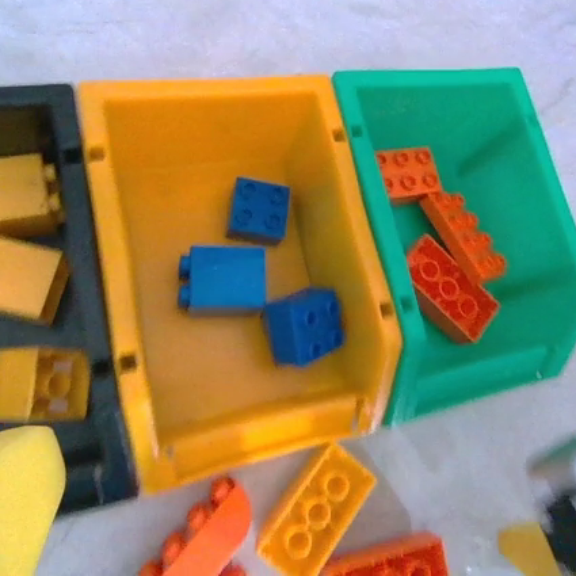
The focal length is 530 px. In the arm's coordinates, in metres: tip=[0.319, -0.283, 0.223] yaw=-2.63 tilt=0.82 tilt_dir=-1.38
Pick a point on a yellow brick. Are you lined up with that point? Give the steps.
Yellow brick: pixel (315, 506)
Going straight down, the gripper lands at: (210, 436)
Error right in the picture ≈ 0.058 m
Error up in the picture ≈ -0.035 m
Picture right, in the arm's axes = (cos(yaw), sin(yaw)) = (cos(-2.63), sin(-2.63)) = (-0.872, -0.490)
Picture up, in the arm's axes = (-sin(yaw), cos(yaw)) = (0.490, -0.872)
Move = error right · picture right + error up · picture up = 0.058 · (-0.872, -0.490) + (-0.035) · (0.490, -0.872) = (-0.068, 0.002) m
Goal = tip + move = (0.319, -0.283) + (-0.068, 0.002) = (0.251, -0.281) m
Distance to move = √((-0.068)² + 0.002²) = 0.068 m
Lined up (within 0.02 m)? 0.068 ≥ 0.02, so no
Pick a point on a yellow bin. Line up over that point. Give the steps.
Yellow bin: pixel (168, 95)
Going straight down, the gripper lands at: (210, 436)
Error right in the picture ≈ -0.031 m
Error up in the picture ≈ 0.147 m
Picture right, in the arm's axes = (cos(yaw), sin(yaw)) = (cos(-2.63), sin(-2.63)) = (-0.872, -0.490)
Picture up, in the arm's axes = (-sin(yaw), cos(yaw)) = (0.490, -0.872)
Move = error right · picture right + error up · picture up = -0.031 · (-0.872, -0.490) + 0.147 · (0.490, -0.872) = (0.099, -0.113) m
Goal = tip + move = (0.319, -0.283) + (0.099, -0.113) = (0.418, -0.396) m
Distance to move = √(0.099² + (-0.113)²) = 0.150 m
Lined up before the move (within 0.02 m)? 0.150 ≥ 0.02, so no
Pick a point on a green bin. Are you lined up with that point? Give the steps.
Green bin: pixel (548, 210)
Going straight down, the gripper lands at: (210, 436)
Error right in the picture ≈ 0.176 m
Error up in the picture ≈ 0.117 m
Picture right, in the arm's axes = (cos(yaw), sin(yaw)) = (cos(-2.63), sin(-2.63)) = (-0.872, -0.490)
Picture up, in the arm's axes = (-sin(yaw), cos(yaw)) = (0.490, -0.872)
Move = error right · picture right + error up · picture up = 0.176 · (-0.872, -0.490) + 0.117 · (0.490, -0.872) = (-0.096, -0.188) m
Goal = tip + move = (0.319, -0.283) + (-0.096, -0.188) = (0.223, -0.471) m
Distance to move = √((-0.096)² + (-0.188)²) = 0.211 m
Lined up (within 0.02 m)? 0.211 ≥ 0.02, so no
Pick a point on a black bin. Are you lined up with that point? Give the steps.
Black bin: pixel (67, 109)
Going straight down, the gripper lands at: (210, 436)
Error right in the picture ≈ -0.072 m
Error up in the picture ≈ 0.133 m
Picture right, in the arm's axes = (cos(yaw), sin(yaw)) = (cos(-2.63), sin(-2.63)) = (-0.872, -0.490)
Picture up, in the arm's axes = (-sin(yaw), cos(yaw)) = (0.490, -0.872)
Move = error right · picture right + error up · picture up = -0.072 · (-0.872, -0.490) + 0.133 · (0.490, -0.872) = (0.128, -0.081) m
Goal = tip + move = (0.319, -0.283) + (0.128, -0.081) = (0.447, -0.364) m
Distance to move = √(0.128² + (-0.081)²) = 0.151 m
Lined up (within 0.02 m)? 0.151 ≥ 0.02, so no
